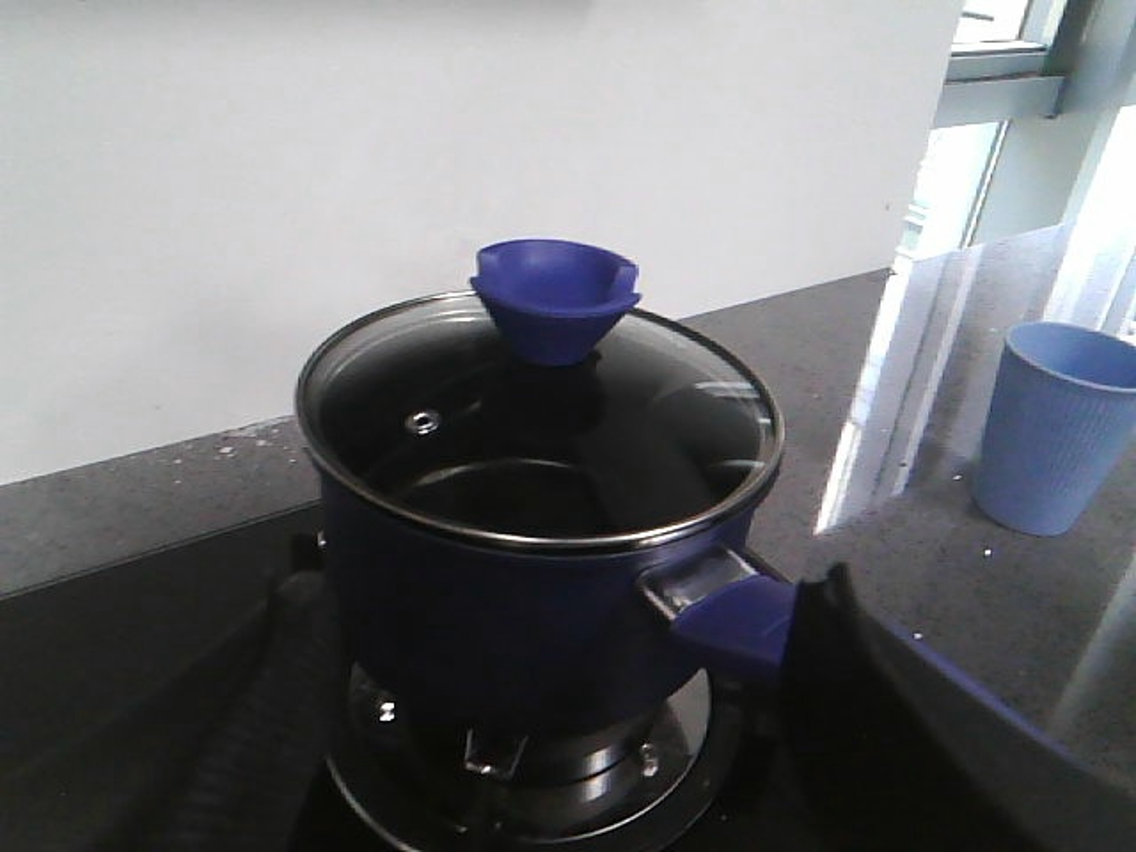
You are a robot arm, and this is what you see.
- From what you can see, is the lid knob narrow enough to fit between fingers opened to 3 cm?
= No
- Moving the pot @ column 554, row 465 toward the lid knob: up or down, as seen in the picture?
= up
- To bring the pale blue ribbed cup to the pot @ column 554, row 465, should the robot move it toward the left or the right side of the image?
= left
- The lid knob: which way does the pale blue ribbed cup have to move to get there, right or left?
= left
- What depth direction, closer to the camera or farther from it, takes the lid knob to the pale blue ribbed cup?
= farther
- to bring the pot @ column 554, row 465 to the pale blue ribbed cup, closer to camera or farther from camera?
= farther
